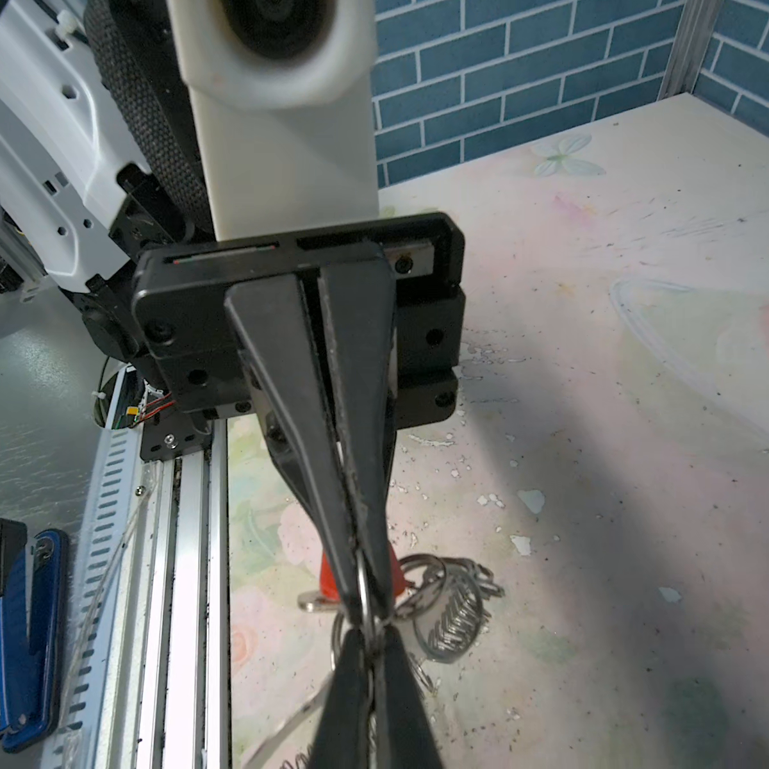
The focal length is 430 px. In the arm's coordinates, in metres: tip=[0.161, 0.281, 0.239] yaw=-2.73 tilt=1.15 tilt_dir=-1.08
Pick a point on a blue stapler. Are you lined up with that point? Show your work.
Blue stapler: at (16, 572)
Spot straight below the gripper: (423, 728)
Gap right in the picture ≈ -0.314 m
Gap up in the picture ≈ 0.090 m
Picture right, in the arm's axes = (cos(yaw), sin(yaw)) = (cos(-2.73), sin(-2.73)) = (-0.916, -0.400)
Picture up, in the arm's axes = (-sin(yaw), cos(yaw)) = (0.400, -0.916)
Move = gap right × picture right + gap up × picture up = -0.314 × (-0.916, -0.400) + 0.090 × (0.400, -0.916) = (0.324, 0.043) m
Target = tip + move = (0.161, 0.281) + (0.324, 0.043) = (0.485, 0.324) m
Length of the move = √(0.324² + 0.043²) = 0.327 m
Lined up (within 0.02 m)? 0.327 ≥ 0.02, so no
